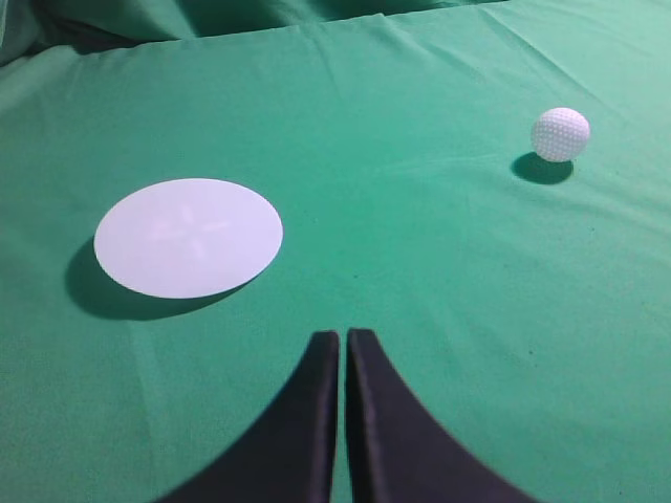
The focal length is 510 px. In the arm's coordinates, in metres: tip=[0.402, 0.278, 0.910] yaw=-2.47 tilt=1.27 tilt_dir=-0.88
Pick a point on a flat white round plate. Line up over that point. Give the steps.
Flat white round plate: pixel (189, 238)
Spot straight below the gripper: below the image
Error right in the image ≈ -0.107 m
Error up in the image ≈ 0.188 m
Image right, in the arm's axes = (cos(yaw), sin(yaw)) = (cos(-2.47), sin(-2.47)) = (-0.783, -0.622)
Image up, in the arm's axes = (-sin(yaw), cos(yaw)) = (0.622, -0.783)
Move = error right × image right + error up × image up = -0.107 × (-0.783, -0.622) + 0.188 × (0.622, -0.783) = (0.201, -0.081) m
New position = tip + move = (0.402, 0.278) + (0.201, -0.081) = (0.603, 0.197) m
Length of the move = √(0.201² + (-0.081)²) = 0.217 m
Lined up to begin with (within 0.02 m)? 0.217 ≥ 0.02, so no
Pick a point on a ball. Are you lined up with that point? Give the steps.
Ball: pixel (560, 135)
Spot straight below the gripper: below the image
Error right in the image ≈ 0.151 m
Error up in the image ≈ 0.262 m
Image right, in the arm's axes = (cos(yaw), sin(yaw)) = (cos(-2.47), sin(-2.47)) = (-0.783, -0.622)
Image up, in the arm's axes = (-sin(yaw), cos(yaw)) = (0.622, -0.783)
Move = error right × image right + error up × image up = 0.151 × (-0.783, -0.622) + 0.262 × (0.622, -0.783) = (0.045, -0.299) m
New position = tip + move = (0.402, 0.278) + (0.045, -0.299) = (0.447, -0.021) m
Length of the move = √(0.045² + (-0.299)²) = 0.302 m
Lined up (within 0.02 m)? 0.302 ≥ 0.02, so no
